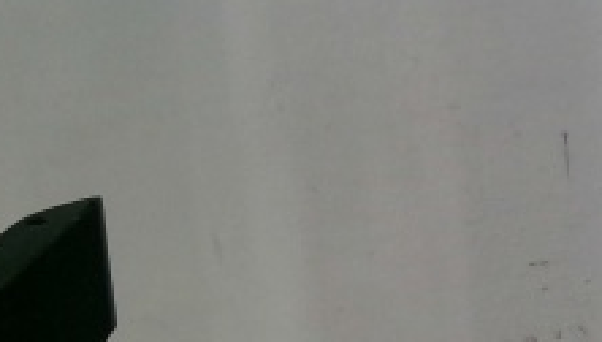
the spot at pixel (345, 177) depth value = 0.204 metres
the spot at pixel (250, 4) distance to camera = 0.202 metres
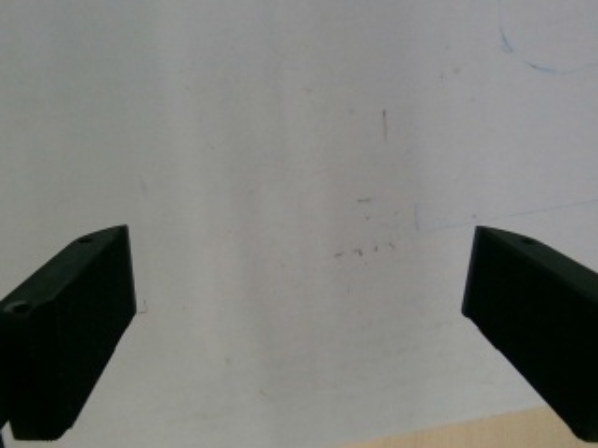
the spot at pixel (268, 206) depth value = 0.208 metres
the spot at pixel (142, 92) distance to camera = 0.188 metres
